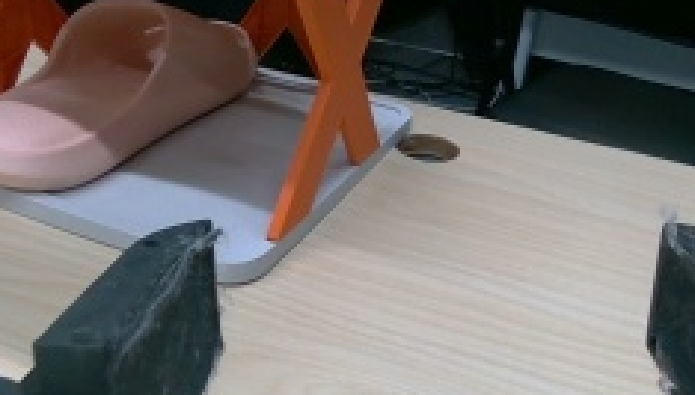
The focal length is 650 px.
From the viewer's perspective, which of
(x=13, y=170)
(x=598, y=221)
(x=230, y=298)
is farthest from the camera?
(x=598, y=221)

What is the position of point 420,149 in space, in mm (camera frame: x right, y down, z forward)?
(55, -36, 487)

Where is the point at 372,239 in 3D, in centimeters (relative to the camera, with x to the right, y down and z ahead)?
(1.5, 2.4, 37.4)

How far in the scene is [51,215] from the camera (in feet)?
1.178

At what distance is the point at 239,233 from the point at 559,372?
0.581 feet

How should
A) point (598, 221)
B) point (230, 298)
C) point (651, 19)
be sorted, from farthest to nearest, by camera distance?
1. point (651, 19)
2. point (598, 221)
3. point (230, 298)

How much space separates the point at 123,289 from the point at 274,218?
0.267m

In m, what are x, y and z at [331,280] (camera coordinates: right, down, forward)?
(-0.008, 0.044, 0.338)

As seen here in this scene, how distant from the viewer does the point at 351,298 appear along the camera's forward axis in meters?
0.326

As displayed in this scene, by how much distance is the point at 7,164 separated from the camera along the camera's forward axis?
355mm

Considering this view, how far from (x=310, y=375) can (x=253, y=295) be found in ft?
0.198

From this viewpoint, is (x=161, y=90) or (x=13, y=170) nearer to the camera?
(x=13, y=170)

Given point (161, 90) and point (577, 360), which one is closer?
point (577, 360)

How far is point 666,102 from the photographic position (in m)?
1.223

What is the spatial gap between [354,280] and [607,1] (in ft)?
3.008

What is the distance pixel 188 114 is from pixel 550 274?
10.59 inches

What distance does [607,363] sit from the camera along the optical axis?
0.297 m

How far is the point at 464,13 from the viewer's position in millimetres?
2235

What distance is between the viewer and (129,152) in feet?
1.342

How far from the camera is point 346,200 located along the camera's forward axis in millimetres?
410

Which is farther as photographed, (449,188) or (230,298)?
(449,188)

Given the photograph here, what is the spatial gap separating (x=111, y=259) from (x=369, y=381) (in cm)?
15.3

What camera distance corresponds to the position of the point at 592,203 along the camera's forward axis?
434 millimetres
